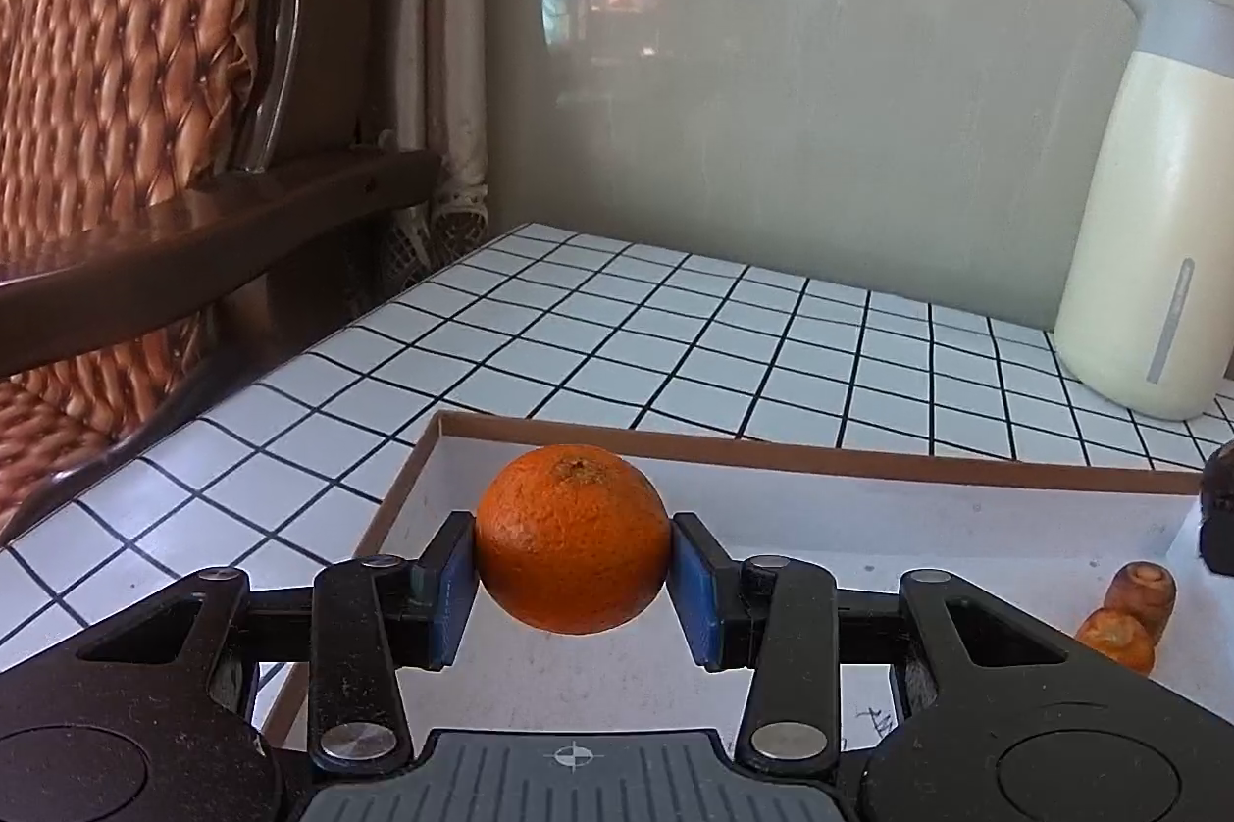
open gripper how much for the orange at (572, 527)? Approximately 3.6 cm
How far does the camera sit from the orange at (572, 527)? Approximately 12.7 cm
